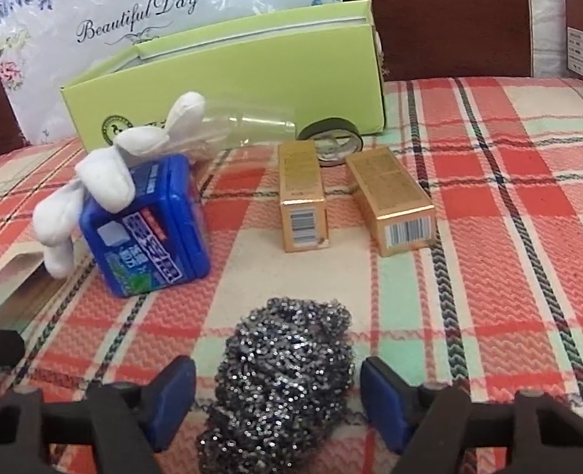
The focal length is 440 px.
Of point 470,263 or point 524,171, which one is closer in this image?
point 470,263

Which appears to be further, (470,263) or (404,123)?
(404,123)

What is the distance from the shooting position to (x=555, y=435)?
0.07 metres

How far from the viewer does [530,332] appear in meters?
0.17

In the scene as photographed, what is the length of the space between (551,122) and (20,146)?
2.284 feet

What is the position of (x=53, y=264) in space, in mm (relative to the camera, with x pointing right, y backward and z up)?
(-123, -206, -13)

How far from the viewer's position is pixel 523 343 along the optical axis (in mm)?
162

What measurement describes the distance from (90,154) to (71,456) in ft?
0.49

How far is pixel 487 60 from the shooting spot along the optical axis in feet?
1.43

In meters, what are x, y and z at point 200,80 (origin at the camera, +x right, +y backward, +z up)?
(-0.071, -0.331, 0.124)

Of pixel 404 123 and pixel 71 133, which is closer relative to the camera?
pixel 404 123

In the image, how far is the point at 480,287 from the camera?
194 millimetres

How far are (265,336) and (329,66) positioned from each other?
0.23 metres

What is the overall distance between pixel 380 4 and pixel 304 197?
313mm

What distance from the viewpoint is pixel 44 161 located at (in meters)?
0.47

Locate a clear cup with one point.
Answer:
(250, 120)

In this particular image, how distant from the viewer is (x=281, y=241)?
25.1cm

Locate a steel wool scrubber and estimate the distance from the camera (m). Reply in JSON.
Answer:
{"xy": [281, 396], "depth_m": 0.120}

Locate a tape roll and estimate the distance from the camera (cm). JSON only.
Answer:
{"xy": [335, 138], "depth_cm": 30.9}

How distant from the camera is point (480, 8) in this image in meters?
0.40
